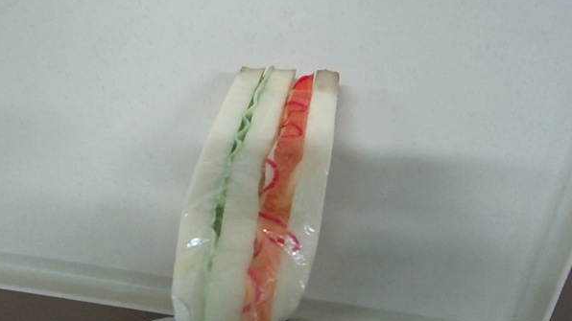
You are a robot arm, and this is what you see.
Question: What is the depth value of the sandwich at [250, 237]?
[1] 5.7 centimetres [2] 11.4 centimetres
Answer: 2

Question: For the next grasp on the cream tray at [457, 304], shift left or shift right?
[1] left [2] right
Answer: 2

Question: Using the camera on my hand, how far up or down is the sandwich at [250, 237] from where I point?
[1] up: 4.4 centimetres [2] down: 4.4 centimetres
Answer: 1

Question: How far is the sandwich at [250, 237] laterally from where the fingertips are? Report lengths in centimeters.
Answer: Right: 0.7 centimetres.

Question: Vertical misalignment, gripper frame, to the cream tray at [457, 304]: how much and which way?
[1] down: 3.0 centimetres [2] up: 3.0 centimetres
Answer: 1

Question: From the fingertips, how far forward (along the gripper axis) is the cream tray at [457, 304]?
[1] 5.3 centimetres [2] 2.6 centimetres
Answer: 1

